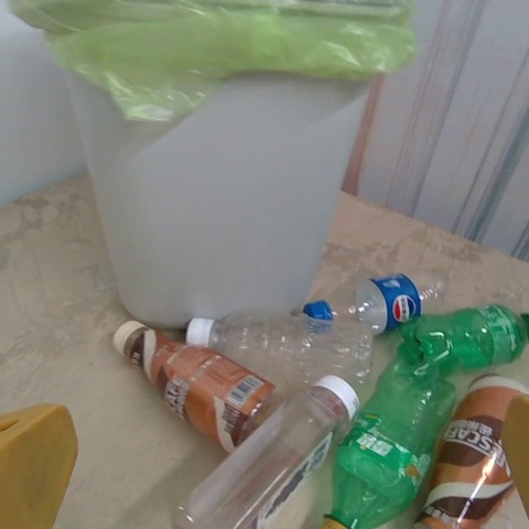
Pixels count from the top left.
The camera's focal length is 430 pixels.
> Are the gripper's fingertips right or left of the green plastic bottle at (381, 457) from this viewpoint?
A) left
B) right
A
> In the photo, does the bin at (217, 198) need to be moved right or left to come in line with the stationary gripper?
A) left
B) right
B
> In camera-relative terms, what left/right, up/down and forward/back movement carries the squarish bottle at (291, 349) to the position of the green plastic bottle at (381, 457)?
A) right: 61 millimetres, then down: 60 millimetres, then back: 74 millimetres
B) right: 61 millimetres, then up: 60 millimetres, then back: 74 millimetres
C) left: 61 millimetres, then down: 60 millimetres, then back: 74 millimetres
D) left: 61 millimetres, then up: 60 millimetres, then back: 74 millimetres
A
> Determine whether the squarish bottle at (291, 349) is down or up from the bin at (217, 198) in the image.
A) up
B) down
B
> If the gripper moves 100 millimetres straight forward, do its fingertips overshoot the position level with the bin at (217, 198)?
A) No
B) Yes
A
